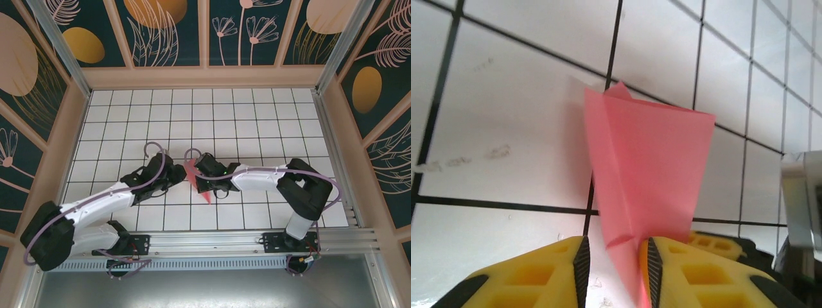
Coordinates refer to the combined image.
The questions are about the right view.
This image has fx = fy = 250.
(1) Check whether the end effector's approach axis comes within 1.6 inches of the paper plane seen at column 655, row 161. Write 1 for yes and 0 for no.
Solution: 1
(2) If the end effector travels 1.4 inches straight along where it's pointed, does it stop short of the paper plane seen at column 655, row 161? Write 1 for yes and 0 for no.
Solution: 1
